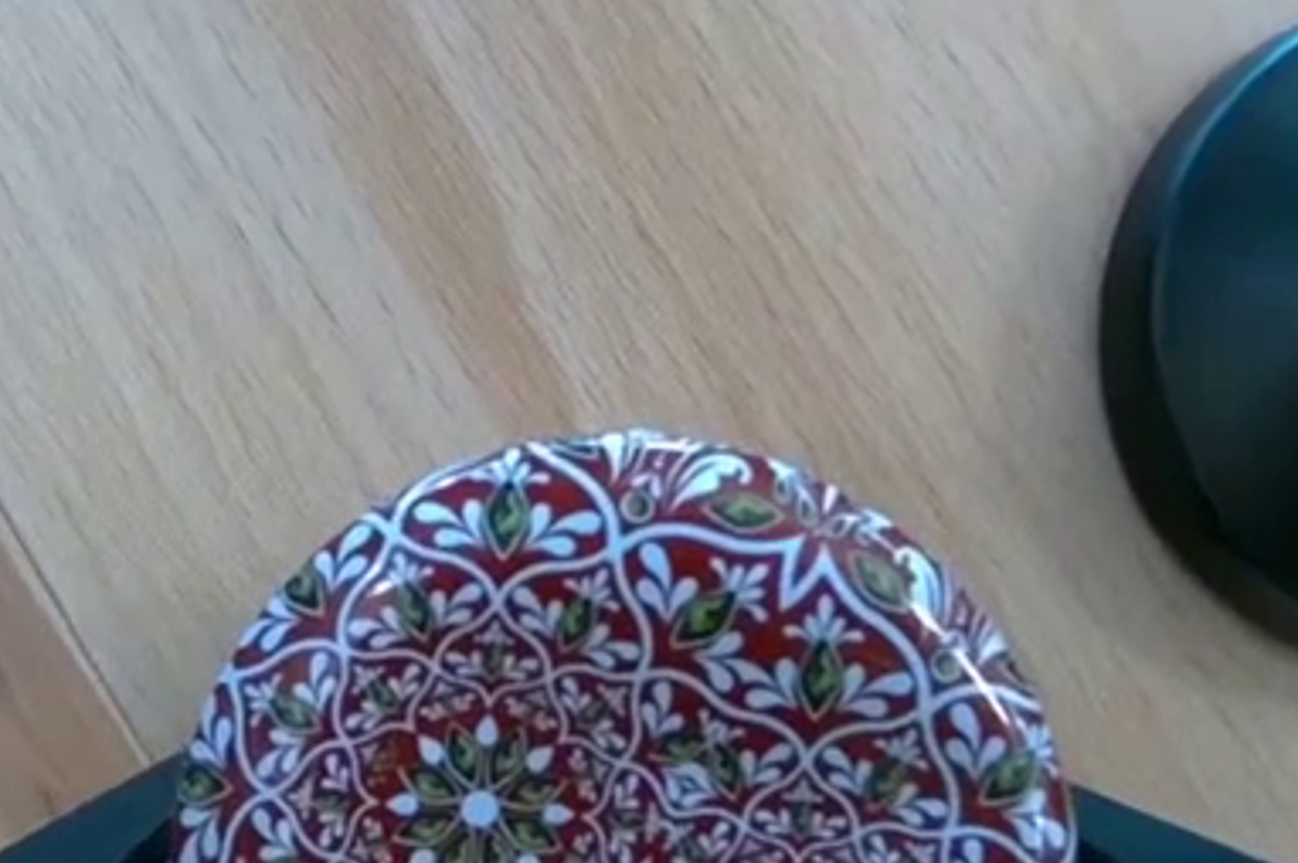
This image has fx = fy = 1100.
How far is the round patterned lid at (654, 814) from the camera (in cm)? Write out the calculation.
True size ≈ 5.9 cm
Edges: (177, 818), (1068, 811)
Apparent size = sqrt((1068 - 177)^2 + (818 - 811)^2) = 891 px
Distance = focal length * true size / apparent size = 1100 * 5.9 / 891 = 7.3 cm
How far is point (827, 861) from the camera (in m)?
0.072
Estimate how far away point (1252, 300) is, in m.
0.105
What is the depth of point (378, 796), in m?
0.074
